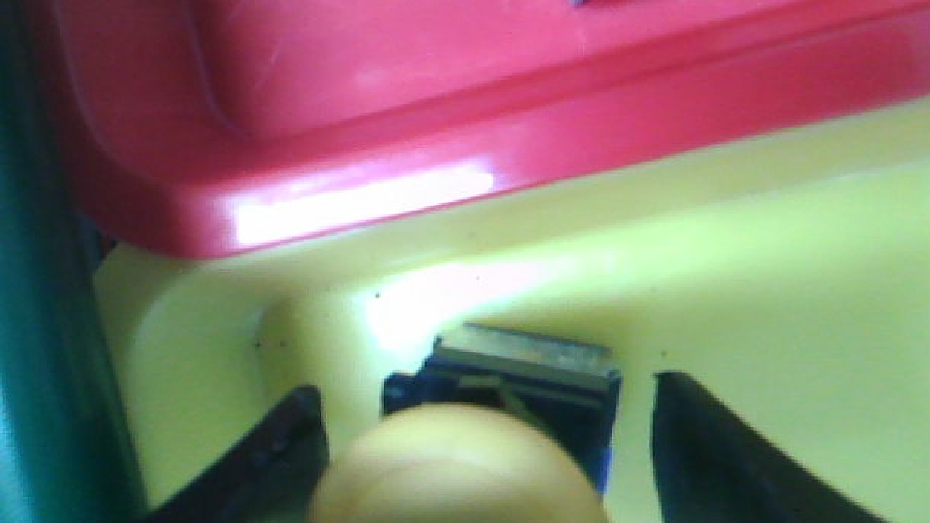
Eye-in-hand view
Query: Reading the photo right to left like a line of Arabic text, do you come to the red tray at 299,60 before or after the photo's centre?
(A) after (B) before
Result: (A)
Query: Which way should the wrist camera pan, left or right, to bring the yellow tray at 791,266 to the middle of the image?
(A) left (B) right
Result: (B)
